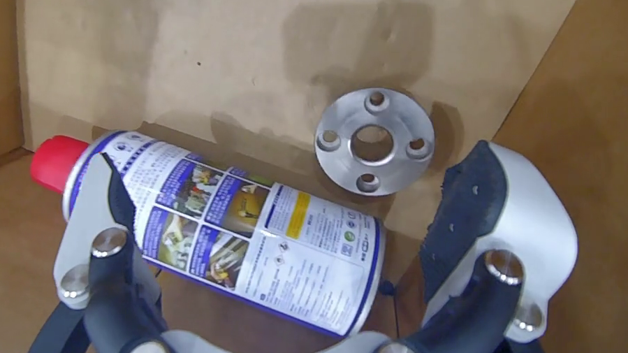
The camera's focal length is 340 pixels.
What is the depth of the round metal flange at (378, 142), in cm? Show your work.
True size ~ 5.6 cm
Endpoints: (318, 127), (431, 156)
Size in the image = sqrt((431 - 318)**2 + (156 - 127)**2) = 117 px
Distance = focal length * true size / size in the image = 340 * 5.6 / 117 = 16.3 cm
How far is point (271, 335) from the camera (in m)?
0.170
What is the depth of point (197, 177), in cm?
16.6
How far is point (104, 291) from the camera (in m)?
0.075
